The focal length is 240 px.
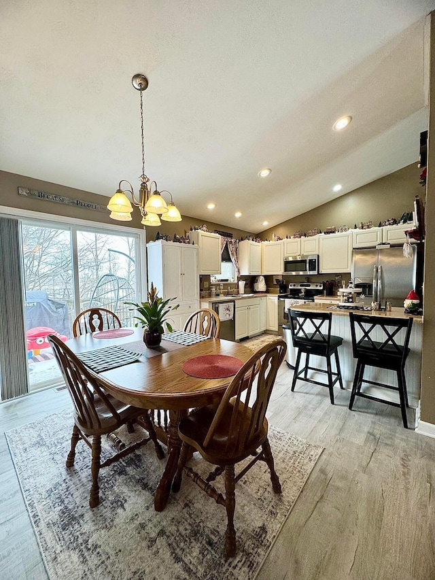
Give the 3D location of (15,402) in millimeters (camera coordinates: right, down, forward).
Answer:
(-2229, 1241, 2650)

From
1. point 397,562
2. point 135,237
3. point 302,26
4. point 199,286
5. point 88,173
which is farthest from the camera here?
point 199,286

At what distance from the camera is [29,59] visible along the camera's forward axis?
1.67 metres

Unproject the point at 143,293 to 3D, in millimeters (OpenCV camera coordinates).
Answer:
(-1206, 56, 3918)

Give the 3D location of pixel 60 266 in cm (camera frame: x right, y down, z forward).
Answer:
(-204, -31, 312)

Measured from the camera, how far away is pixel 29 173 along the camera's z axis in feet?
8.87

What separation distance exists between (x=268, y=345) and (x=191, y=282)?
10.3 ft

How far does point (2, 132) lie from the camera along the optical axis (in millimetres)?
2180

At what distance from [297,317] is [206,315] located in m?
1.04

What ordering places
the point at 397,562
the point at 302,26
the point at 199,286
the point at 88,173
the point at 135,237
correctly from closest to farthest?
the point at 397,562
the point at 302,26
the point at 88,173
the point at 135,237
the point at 199,286

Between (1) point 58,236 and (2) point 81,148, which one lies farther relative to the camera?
(1) point 58,236

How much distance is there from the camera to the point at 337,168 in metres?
3.98

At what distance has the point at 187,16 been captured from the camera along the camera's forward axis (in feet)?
5.18

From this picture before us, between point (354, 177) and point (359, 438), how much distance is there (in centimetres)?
431

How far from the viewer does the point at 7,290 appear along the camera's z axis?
2627 mm

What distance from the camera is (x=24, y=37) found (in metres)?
1.54

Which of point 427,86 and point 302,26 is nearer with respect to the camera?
point 302,26

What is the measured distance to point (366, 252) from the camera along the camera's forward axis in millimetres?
4211

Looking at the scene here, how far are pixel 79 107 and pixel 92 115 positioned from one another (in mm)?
119

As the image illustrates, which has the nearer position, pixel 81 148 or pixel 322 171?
pixel 81 148

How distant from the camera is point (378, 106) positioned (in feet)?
8.94

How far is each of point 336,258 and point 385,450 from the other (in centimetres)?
369

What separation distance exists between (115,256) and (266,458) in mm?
3255
